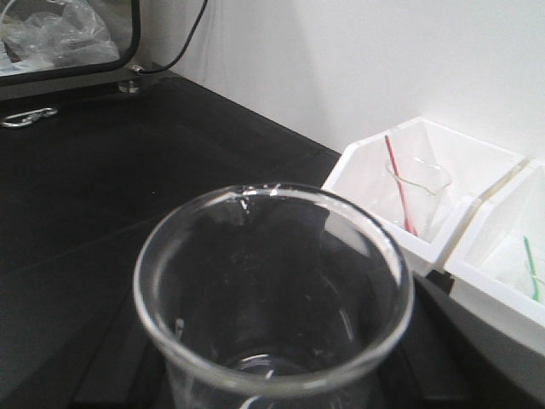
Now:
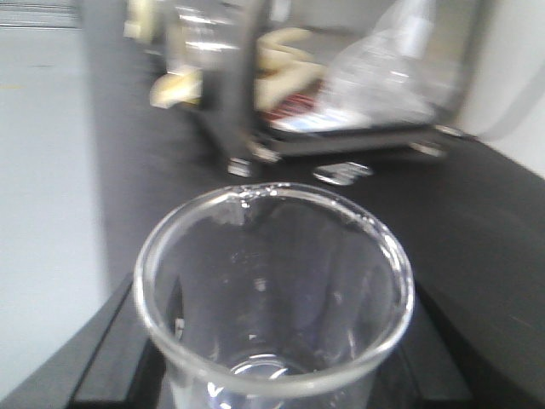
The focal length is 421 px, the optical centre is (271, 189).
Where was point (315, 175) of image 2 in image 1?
[3, 123]
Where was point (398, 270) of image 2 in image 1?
on the gripper
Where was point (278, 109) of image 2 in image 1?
out of view
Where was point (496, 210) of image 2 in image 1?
[175, 128]
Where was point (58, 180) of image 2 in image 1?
out of view
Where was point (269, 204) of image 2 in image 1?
moved
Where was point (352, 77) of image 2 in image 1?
[31, 27]
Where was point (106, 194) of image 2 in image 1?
out of view
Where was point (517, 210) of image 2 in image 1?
[193, 126]
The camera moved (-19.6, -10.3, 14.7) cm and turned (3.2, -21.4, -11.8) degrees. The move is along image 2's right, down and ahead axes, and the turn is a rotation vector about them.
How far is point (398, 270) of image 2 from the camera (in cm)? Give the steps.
Match in image 1: it moves with the camera, so can't triangulate
Depth by eye ≈ 10.2 cm
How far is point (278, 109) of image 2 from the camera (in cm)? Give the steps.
Match in image 1: out of view, so can't triangulate
Depth by eye ≈ 62.5 cm
